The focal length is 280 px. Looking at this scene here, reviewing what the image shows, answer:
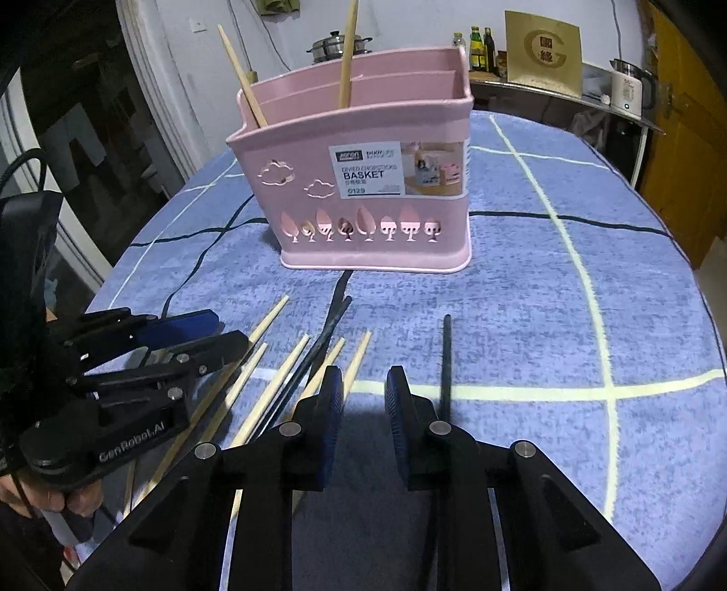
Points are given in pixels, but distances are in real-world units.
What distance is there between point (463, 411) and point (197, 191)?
0.514m

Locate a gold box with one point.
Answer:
(545, 49)

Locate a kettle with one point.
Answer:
(631, 86)

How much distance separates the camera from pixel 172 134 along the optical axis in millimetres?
819

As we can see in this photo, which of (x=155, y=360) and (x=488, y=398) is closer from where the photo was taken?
(x=488, y=398)

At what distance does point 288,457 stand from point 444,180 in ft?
0.466

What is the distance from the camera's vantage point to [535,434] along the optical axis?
104 millimetres

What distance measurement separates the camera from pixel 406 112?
0.107 meters

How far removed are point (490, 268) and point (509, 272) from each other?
0.013m

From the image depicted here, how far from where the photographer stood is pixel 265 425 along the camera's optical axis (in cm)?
13.6

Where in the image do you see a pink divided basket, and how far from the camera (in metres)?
[363,181], 0.145 metres

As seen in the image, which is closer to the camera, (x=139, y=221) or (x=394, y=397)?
(x=394, y=397)

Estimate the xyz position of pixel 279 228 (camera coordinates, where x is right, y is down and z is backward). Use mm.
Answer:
(-59, -55, -191)

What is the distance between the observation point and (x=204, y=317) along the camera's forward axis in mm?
166

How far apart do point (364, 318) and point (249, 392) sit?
0.083 meters

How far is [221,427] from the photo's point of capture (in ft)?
0.455

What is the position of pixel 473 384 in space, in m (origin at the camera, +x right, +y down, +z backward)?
(0.056, 0.040, -0.128)

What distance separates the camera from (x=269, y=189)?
16.3 cm

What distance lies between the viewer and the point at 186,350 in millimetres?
124
